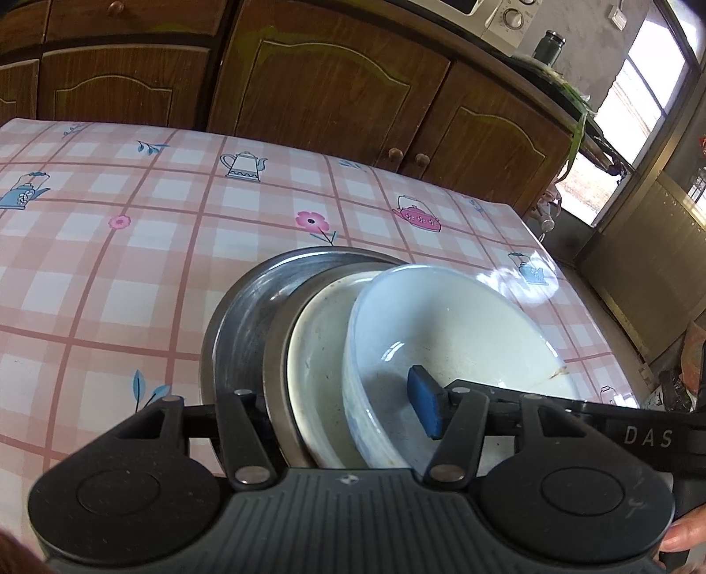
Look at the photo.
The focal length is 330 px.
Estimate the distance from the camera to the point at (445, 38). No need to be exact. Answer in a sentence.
Relative to the camera, the point at (445, 38) sits at a depth of 409 millimeters.
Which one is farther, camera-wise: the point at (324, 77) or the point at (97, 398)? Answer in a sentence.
Measured from the camera, the farther of the point at (324, 77) and the point at (97, 398) is the point at (324, 77).
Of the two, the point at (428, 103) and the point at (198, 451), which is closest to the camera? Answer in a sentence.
Of the point at (428, 103) and the point at (198, 451), the one in front from the camera's view is the point at (198, 451).
